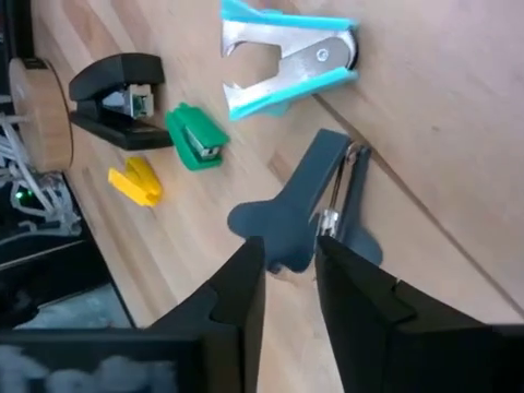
Is the small green plastic remover near (x=198, y=137) a place that the teal staple remover near (x=314, y=38) reaches by moving closer to the camera or farther from the camera?
Farther

is the small green plastic remover near (x=198, y=137) too wide for a gripper opening of 6 cm? Answer yes or no.
No

Compared with the teal staple remover near (x=314, y=38), is the small green plastic remover near (x=198, y=137) further right or left in the photo?
Left

